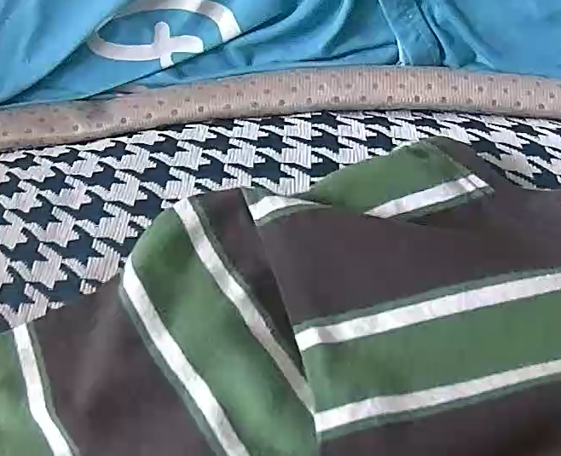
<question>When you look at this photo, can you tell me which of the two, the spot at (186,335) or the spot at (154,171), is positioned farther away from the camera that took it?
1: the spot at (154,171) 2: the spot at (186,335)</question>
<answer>1: the spot at (154,171)</answer>
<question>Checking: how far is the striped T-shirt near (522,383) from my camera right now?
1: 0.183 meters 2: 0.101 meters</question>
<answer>1: 0.183 meters</answer>
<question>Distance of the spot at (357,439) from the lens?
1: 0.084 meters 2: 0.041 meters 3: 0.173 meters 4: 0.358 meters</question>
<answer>3: 0.173 meters</answer>
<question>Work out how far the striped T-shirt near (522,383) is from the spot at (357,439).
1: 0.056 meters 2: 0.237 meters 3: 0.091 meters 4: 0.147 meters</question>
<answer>1: 0.056 meters</answer>
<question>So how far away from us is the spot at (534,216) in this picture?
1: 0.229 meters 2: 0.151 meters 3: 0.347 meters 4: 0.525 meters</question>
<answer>1: 0.229 meters</answer>
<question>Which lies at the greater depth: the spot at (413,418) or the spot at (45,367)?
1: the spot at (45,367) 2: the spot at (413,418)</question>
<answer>1: the spot at (45,367)</answer>
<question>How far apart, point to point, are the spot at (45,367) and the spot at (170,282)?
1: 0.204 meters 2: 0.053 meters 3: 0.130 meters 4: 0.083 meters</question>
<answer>2: 0.053 meters</answer>
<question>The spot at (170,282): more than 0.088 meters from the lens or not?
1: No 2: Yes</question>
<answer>2: Yes</answer>
